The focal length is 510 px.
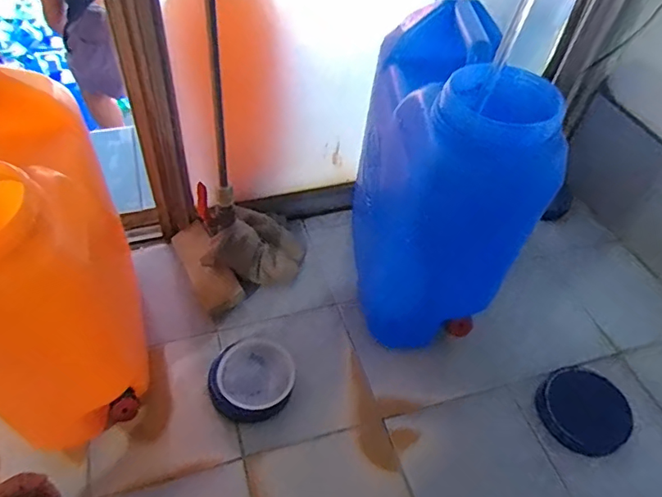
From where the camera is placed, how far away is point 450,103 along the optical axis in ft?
1.80

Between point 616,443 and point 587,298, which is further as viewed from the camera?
point 587,298

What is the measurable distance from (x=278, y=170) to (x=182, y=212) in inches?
7.31

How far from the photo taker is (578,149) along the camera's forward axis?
3.408ft

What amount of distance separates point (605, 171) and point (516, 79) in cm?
56.8

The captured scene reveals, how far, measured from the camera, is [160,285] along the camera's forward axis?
34.59 inches

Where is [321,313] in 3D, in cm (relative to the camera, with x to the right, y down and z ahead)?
(-1.8, 10.8, 85.2)

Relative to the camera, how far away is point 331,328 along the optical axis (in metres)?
0.84

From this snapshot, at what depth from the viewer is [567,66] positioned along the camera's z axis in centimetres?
96.3

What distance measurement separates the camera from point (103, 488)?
0.64 meters

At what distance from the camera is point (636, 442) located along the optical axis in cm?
74.2

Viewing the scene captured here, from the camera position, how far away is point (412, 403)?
2.496 ft

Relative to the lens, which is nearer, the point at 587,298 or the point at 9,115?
the point at 9,115

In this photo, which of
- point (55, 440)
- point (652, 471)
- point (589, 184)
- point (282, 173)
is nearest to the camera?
point (55, 440)

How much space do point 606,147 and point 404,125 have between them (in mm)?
569

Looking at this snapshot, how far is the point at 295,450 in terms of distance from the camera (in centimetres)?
69.6

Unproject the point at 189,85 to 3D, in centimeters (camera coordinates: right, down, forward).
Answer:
(-19.5, -22.3, 67.9)

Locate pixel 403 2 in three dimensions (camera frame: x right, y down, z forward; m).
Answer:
(0.104, -0.362, 0.759)

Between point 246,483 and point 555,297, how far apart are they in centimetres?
59.5

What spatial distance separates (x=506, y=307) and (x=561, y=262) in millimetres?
187

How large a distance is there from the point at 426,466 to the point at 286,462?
0.627 feet

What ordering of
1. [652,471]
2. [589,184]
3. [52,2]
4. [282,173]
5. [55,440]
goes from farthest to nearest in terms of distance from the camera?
1. [52,2]
2. [589,184]
3. [282,173]
4. [652,471]
5. [55,440]
